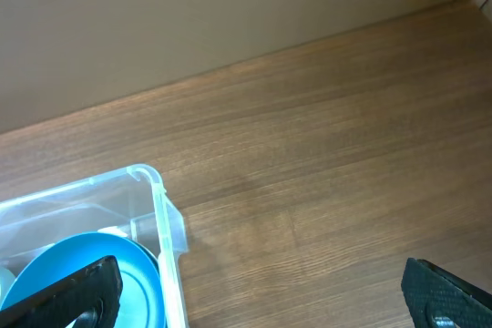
Operator: how far are the fingertips from the container seen at (114,203)?
a. 167 mm
b. 678 mm
c. 337 mm
Robot: c.
Operator: Sideways move to line up with the blue bowl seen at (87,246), please.
a. 230 mm right
b. 230 mm left
Robot: b.
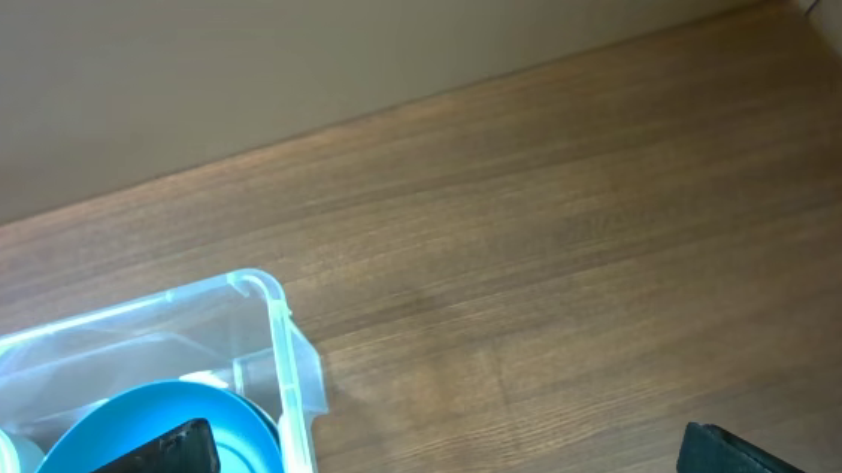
Operator: how far are the fingertips from the blue bowl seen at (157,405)?
a. 792 mm
b. 367 mm
c. 170 mm
Robot: b.
Operator: Sideways move to line up with the container seen at (206,333), please.
a. 196 mm right
b. 196 mm left
Robot: b.
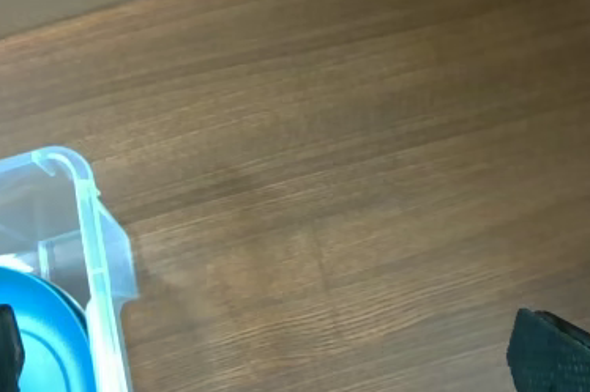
Operator: how far are the fingertips from the container seen at (10,214)?
a. 782 mm
b. 513 mm
c. 221 mm
d. 337 mm
Robot: d.
